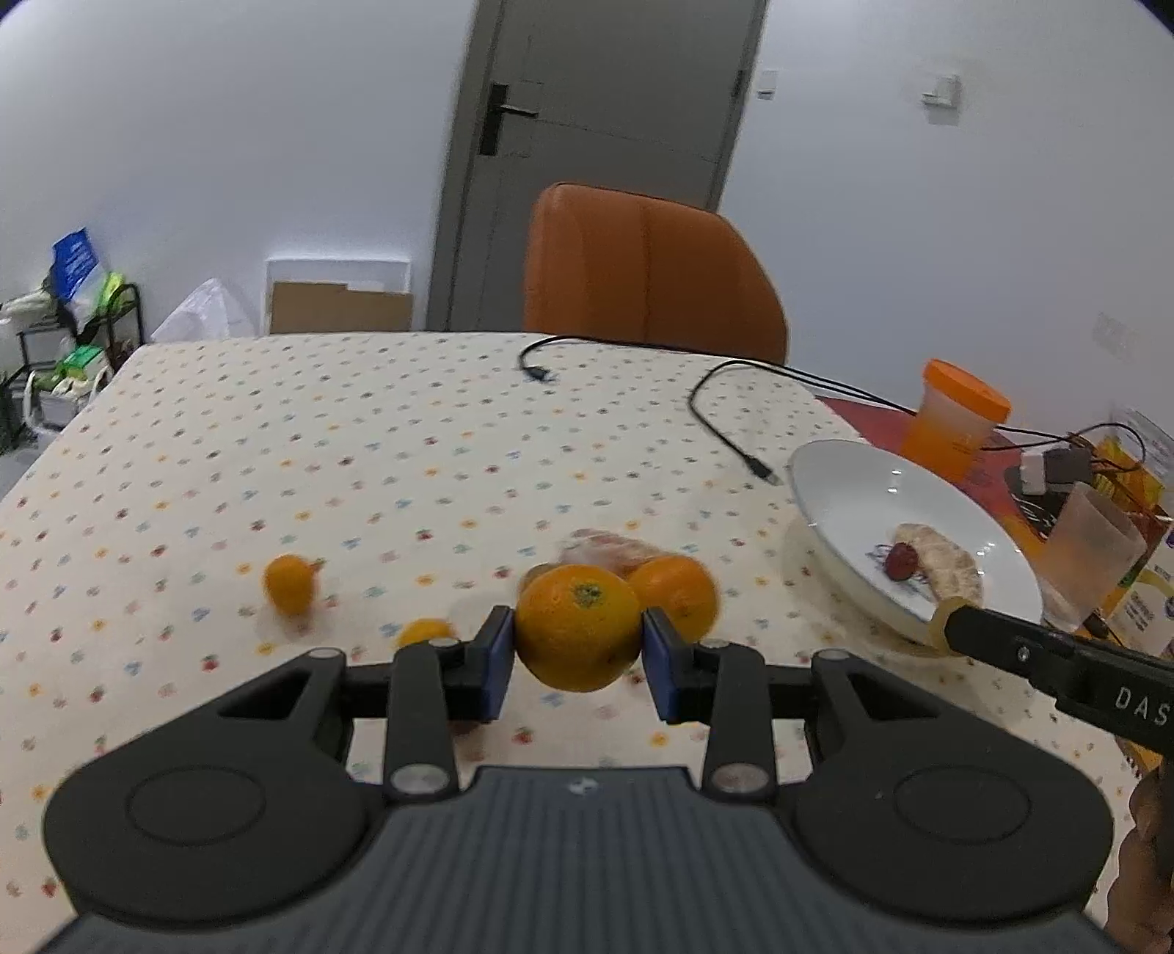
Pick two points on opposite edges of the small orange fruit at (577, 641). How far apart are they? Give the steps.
Actual size ≈ 3.2 cm
Endpoints: (577, 565), (577, 691)
Apparent size = 691 - 565 = 126 px
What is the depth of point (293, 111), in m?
1.11
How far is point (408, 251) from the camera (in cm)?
147.4
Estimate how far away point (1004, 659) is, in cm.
14.4
